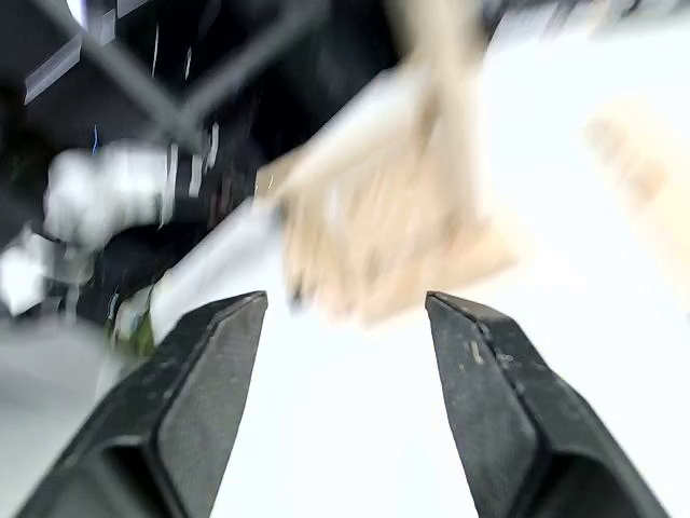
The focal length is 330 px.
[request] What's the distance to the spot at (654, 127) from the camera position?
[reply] It's 10.3 inches away.
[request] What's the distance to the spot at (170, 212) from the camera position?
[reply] It's 15.6 inches away.
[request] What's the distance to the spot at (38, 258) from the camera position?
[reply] It's 14.2 inches away.
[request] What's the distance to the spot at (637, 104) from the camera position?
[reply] It's 11.4 inches away.
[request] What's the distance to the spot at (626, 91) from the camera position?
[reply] It's 12.1 inches away.
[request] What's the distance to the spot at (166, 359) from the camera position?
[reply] It's 2.4 inches away.
